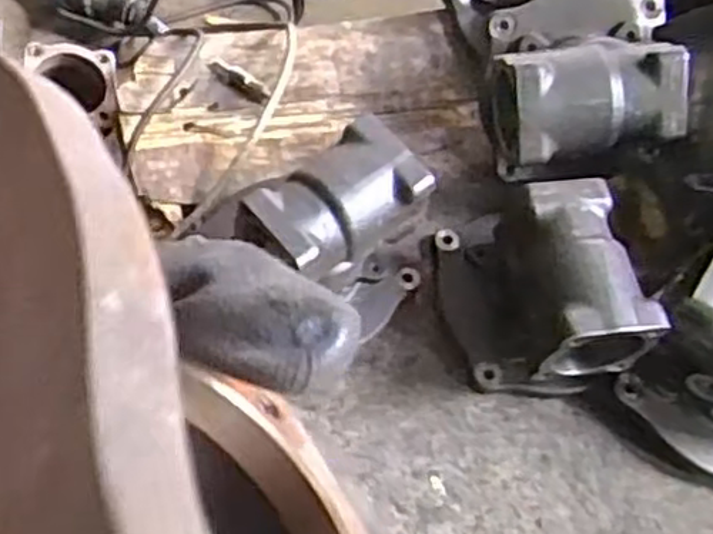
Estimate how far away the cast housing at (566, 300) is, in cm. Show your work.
Edges: (512, 185), (599, 375)
Physical size: about 15.4 cm
Apparent size = sqrt((599 - 512)^2 + (375 - 185)^2) = 209 px
Focal length: about 940 px
Distance = focal length * physical size / apparent size = 940 * 15.4 / 209 = 69.3 cm
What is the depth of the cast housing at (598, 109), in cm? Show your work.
Edges: (483, 117), (688, 99)
Physical size: about 15.7 cm
Apparent size = sqrt((688 - 483)^2 + (117 - 99)^2) = 206 px
Distance = focal length * physical size / apparent size = 940 * 15.7 / 206 = 71.6 cm
